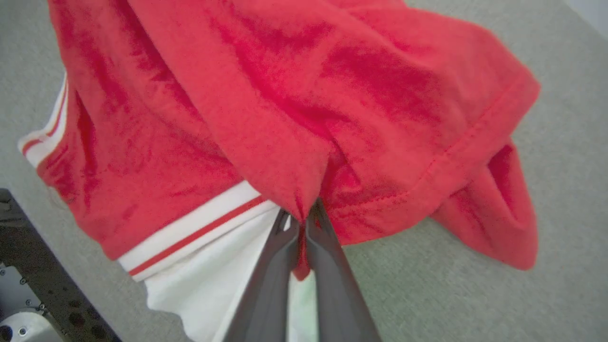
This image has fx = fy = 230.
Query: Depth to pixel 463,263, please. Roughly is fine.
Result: 13 cm.
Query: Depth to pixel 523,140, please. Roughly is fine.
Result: 15 cm.
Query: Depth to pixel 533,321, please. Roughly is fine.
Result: 13 cm.
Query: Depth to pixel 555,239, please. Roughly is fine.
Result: 14 cm.
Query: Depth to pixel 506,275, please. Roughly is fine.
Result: 13 cm.
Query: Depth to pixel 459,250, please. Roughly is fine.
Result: 13 cm.
